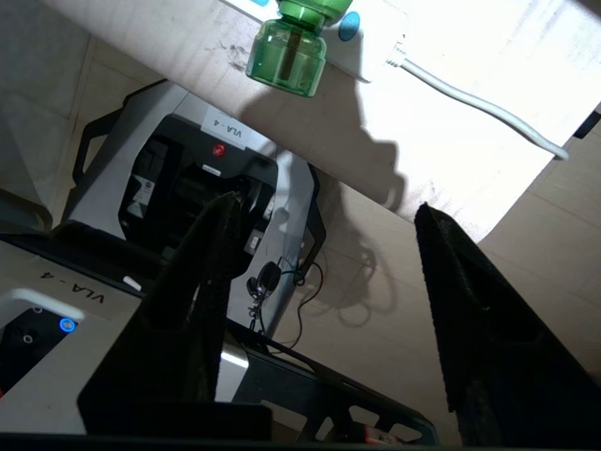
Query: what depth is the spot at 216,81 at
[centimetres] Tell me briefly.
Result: I'd say 33.0 cm.
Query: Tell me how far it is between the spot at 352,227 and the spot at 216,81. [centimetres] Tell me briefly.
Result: Straight line: 92.2 cm.
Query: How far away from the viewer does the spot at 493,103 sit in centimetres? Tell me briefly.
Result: 31.4 cm.
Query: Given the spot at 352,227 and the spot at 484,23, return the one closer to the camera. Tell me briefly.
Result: Looks like the spot at 484,23.
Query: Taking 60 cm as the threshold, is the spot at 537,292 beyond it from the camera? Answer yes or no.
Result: Yes.
